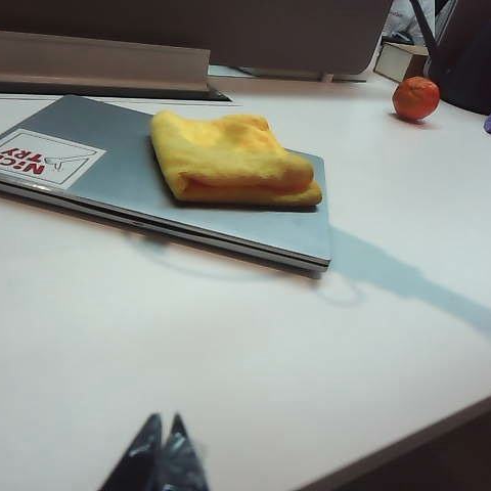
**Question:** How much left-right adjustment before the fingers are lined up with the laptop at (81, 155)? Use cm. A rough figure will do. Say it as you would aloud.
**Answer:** twelve centimetres left

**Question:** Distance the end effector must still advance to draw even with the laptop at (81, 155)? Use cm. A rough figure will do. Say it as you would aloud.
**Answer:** thirty-six centimetres

